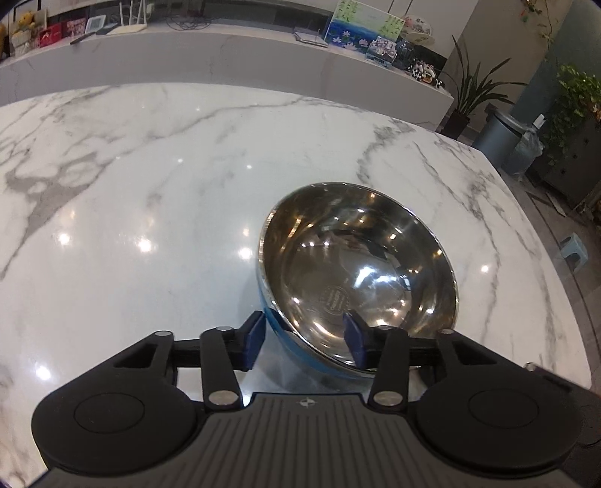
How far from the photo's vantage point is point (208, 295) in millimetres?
193

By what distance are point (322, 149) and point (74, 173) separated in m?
0.300

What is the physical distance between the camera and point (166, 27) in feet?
2.889

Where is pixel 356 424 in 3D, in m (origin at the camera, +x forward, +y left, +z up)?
(0.053, -0.011, -0.038)

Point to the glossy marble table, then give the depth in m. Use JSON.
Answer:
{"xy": [150, 169], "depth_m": 0.246}

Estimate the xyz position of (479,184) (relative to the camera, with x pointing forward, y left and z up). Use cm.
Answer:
(44.0, -32.4, 12.3)

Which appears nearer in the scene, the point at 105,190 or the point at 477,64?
the point at 105,190

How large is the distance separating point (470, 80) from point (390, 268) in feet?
5.844

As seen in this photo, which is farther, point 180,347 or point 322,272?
point 322,272

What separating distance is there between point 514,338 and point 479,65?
1.799m

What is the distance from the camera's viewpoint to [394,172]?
359 millimetres

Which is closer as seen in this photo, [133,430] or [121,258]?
[133,430]

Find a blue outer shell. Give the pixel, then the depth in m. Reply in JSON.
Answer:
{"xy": [357, 270], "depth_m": 0.179}

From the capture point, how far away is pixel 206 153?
0.279m

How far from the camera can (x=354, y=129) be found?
1.310 feet

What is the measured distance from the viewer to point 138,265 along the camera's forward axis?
0.617ft

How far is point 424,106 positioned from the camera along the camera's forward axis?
1331 mm

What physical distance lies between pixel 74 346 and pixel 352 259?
0.672 feet

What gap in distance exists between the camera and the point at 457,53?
1.251 meters
